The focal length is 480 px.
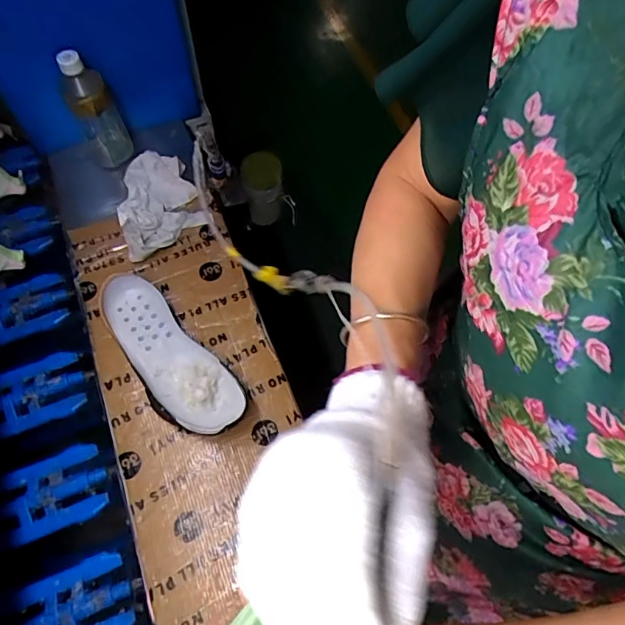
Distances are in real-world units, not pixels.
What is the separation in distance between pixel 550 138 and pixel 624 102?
0.027 meters

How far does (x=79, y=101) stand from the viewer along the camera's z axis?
652mm

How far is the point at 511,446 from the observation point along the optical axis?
274 millimetres

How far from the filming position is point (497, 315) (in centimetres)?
23.8

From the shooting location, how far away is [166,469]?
58.9 centimetres

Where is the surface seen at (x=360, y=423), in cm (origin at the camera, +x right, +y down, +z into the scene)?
(2.3, 5.3, 23.0)

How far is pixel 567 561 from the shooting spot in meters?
0.342

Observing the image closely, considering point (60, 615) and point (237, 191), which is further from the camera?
point (237, 191)

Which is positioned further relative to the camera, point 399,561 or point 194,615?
point 194,615

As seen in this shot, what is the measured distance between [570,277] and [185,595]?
1.742 ft

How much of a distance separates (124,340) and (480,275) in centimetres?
51.8

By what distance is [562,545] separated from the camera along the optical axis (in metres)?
0.335

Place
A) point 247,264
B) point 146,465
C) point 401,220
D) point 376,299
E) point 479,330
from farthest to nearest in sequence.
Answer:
point 146,465
point 247,264
point 401,220
point 376,299
point 479,330

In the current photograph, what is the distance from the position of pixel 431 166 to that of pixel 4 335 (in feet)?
2.070

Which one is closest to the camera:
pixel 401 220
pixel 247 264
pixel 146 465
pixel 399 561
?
pixel 399 561

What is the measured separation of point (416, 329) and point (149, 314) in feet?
1.449

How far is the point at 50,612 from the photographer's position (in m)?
0.543

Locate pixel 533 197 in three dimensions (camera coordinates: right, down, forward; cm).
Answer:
(9.3, -4.8, 20.1)

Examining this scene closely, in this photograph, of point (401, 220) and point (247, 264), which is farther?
point (247, 264)

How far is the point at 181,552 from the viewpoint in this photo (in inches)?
21.63

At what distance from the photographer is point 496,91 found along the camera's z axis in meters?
0.216

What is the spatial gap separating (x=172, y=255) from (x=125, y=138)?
23.2cm

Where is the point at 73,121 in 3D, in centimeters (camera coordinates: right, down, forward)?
(-34.4, -27.5, 68.8)
